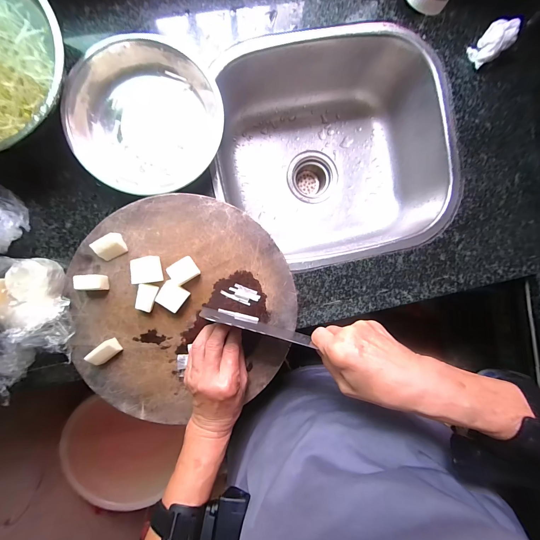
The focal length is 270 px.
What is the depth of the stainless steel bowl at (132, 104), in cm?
37.0
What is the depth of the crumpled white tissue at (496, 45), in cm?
40.4
